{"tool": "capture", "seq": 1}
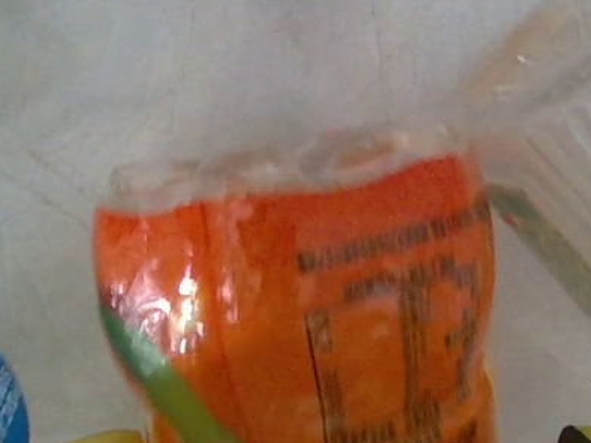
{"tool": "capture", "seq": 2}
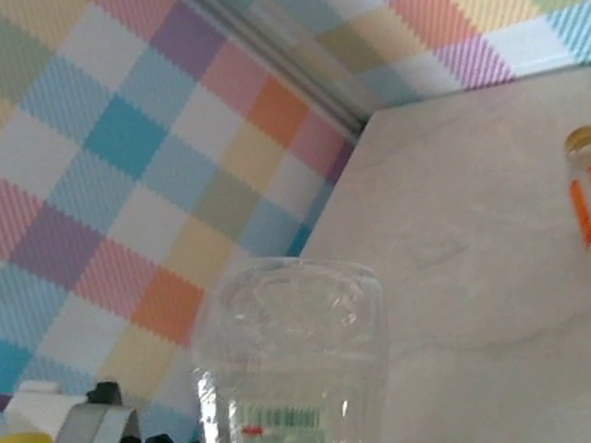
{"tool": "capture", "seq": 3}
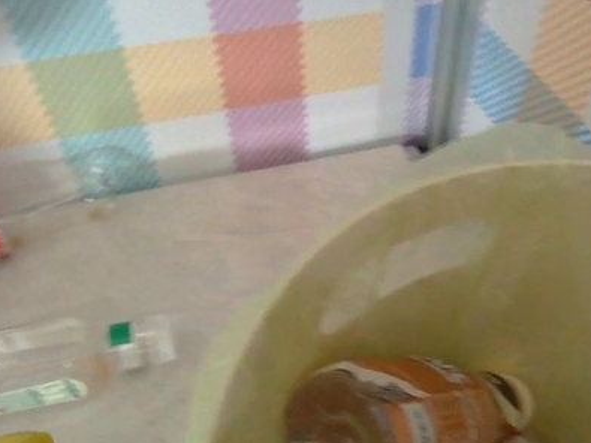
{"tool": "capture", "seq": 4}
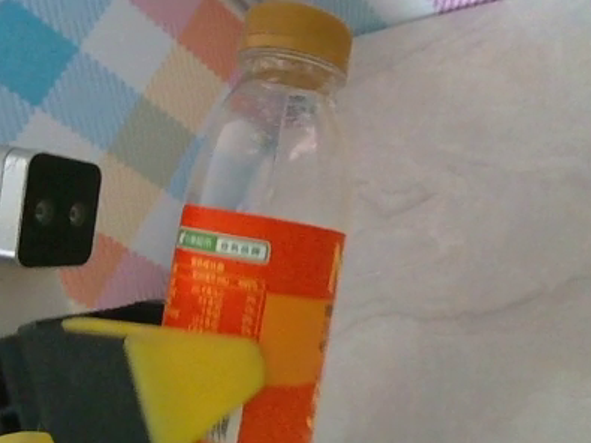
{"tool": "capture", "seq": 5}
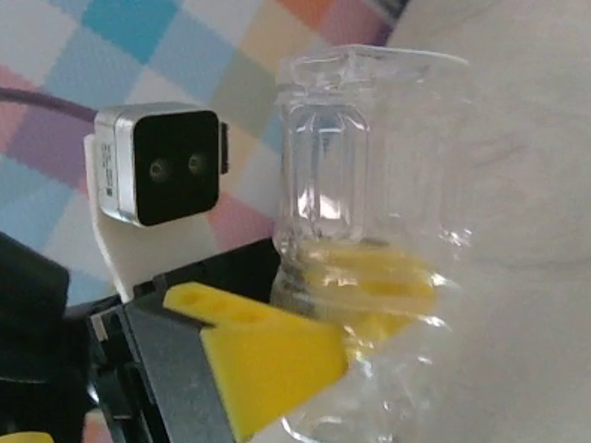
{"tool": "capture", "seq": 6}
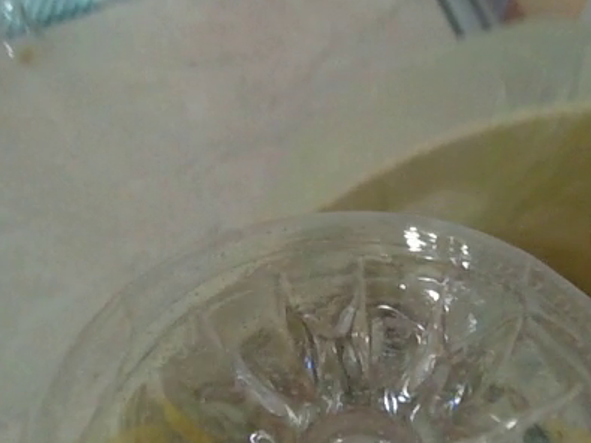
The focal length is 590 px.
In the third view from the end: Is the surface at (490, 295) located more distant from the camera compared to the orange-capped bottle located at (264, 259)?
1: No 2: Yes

2: Yes

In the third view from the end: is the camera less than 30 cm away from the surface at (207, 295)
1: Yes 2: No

1: Yes

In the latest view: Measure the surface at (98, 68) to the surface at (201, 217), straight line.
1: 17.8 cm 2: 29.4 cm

1: 17.8 cm

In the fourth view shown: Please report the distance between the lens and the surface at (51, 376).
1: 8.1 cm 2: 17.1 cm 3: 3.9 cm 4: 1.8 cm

2: 17.1 cm

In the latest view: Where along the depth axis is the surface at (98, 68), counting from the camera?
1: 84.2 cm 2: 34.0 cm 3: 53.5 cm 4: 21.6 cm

3: 53.5 cm

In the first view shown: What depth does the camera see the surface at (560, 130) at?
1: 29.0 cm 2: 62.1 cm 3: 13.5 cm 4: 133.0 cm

3: 13.5 cm

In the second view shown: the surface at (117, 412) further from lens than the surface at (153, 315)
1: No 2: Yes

1: No

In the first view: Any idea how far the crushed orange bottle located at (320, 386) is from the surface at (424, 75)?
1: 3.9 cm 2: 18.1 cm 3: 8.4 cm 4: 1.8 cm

3: 8.4 cm

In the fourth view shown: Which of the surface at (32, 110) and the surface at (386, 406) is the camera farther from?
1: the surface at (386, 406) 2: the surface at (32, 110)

2: the surface at (32, 110)

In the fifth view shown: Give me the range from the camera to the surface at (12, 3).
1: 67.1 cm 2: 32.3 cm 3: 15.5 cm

1: 67.1 cm

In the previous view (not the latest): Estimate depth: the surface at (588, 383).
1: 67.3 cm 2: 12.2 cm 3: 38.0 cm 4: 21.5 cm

3: 38.0 cm

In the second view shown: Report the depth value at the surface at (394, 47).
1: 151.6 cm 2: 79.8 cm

2: 79.8 cm

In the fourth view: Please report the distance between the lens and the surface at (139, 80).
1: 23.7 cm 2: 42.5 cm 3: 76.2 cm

3: 76.2 cm

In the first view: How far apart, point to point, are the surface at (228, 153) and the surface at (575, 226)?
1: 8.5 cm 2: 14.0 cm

1: 8.5 cm

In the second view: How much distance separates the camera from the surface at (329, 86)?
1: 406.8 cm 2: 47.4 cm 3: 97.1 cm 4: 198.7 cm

3: 97.1 cm

